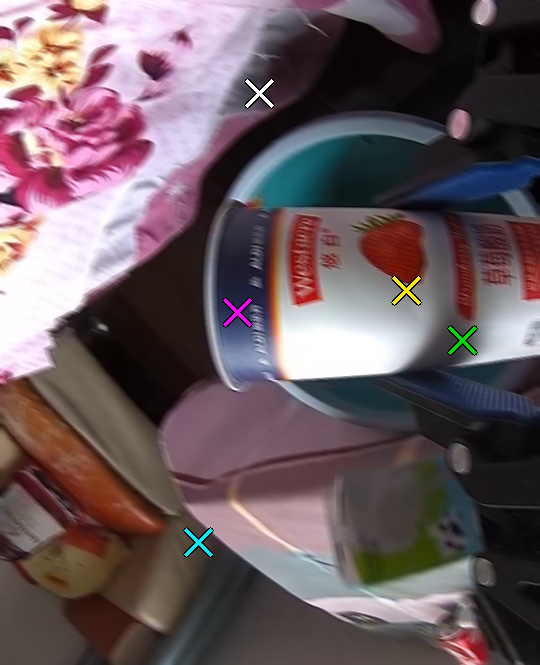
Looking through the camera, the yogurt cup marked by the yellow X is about 9.1 cm away.
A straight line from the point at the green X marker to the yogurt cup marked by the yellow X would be 2.1 cm long.
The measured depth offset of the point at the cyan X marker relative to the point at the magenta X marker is 100.0 cm.
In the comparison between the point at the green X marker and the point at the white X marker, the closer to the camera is the point at the green X marker.
